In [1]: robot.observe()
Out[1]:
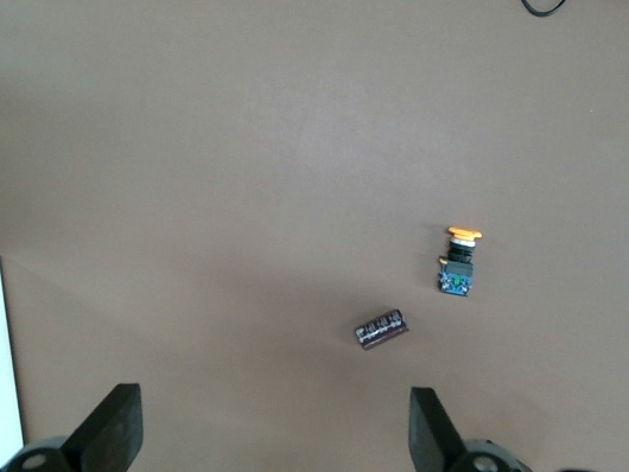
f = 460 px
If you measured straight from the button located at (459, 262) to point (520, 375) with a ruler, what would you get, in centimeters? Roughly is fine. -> roughly 17 centimeters
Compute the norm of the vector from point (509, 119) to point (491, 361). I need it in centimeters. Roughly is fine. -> roughly 30 centimeters
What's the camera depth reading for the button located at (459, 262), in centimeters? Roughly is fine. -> roughly 55 centimeters
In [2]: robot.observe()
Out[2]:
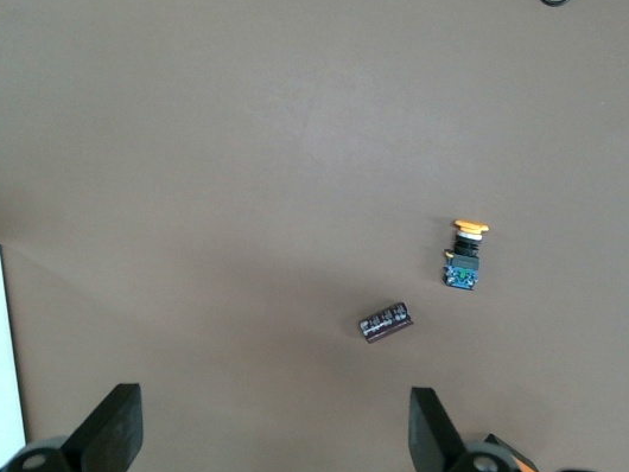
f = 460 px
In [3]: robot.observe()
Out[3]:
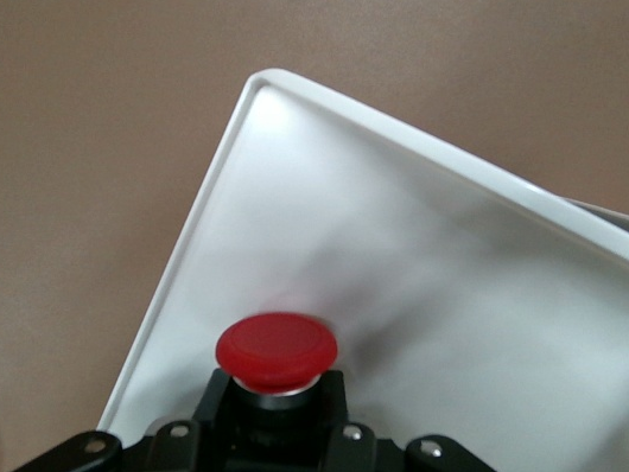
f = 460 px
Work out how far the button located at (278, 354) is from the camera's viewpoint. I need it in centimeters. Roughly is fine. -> roughly 14 centimeters
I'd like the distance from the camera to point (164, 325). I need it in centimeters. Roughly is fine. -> roughly 18 centimeters
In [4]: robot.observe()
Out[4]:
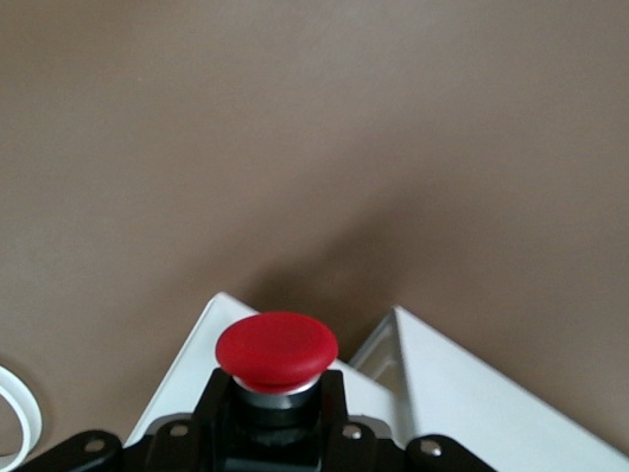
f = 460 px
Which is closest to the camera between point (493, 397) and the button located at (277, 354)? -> the button located at (277, 354)
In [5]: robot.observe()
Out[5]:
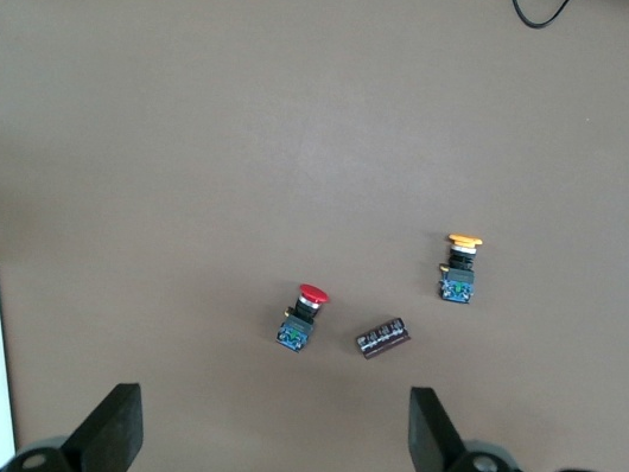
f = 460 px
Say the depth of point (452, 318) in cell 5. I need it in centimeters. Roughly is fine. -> roughly 58 centimeters
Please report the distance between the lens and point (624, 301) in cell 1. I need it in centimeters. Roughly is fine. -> roughly 57 centimeters
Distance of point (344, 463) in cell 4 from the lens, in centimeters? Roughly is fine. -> roughly 11 centimeters
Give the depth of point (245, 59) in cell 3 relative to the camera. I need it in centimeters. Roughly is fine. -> roughly 29 centimeters
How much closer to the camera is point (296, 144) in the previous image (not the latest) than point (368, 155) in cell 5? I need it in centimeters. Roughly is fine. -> 13 centimeters
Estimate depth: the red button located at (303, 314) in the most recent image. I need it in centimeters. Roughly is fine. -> roughly 57 centimeters
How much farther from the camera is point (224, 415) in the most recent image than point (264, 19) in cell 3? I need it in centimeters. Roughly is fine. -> 32 centimeters
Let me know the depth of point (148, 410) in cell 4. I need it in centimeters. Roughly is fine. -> roughly 39 centimeters
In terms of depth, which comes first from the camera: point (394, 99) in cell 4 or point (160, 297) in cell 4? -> point (394, 99) in cell 4
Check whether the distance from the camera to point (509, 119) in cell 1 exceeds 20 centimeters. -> yes
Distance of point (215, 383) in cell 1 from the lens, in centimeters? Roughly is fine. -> roughly 62 centimeters
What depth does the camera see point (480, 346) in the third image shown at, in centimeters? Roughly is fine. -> roughly 16 centimeters
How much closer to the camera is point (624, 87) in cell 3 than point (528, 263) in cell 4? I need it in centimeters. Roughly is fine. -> 18 centimeters
